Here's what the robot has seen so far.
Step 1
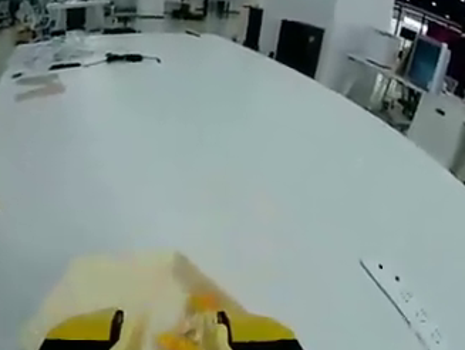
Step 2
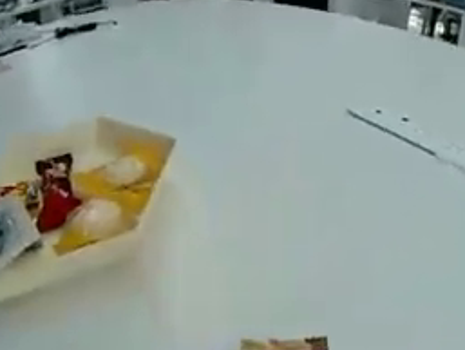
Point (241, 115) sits 0.43m from the camera.
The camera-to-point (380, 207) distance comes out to 0.28m.
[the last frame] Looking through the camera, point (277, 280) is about 0.22m away.
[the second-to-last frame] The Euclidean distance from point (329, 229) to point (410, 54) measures 2.26m.
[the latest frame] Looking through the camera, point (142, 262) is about 0.24m away.
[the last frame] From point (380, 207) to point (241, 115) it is 0.21m.
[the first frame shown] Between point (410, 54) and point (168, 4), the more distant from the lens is point (168, 4).
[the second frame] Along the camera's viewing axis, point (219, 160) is 0.35m out.
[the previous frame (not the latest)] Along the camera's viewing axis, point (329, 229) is 0.46m out.
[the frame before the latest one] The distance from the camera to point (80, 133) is 0.56m.
